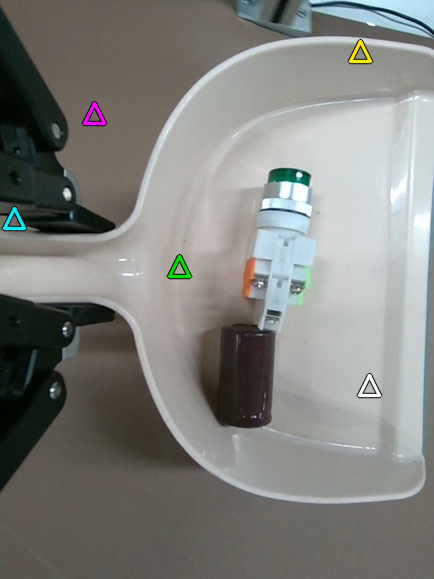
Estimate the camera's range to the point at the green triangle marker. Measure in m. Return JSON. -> {"estimate_m": 0.209}
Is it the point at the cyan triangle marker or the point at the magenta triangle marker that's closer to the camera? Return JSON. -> {"estimate": "point at the cyan triangle marker"}
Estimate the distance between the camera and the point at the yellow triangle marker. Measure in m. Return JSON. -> {"estimate_m": 0.176}
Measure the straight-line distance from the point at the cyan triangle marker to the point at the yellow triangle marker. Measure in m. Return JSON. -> {"estimate_m": 0.195}
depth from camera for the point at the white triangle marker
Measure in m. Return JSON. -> {"estimate_m": 0.218}
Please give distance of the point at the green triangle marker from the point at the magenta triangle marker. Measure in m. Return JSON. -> {"estimate_m": 0.192}
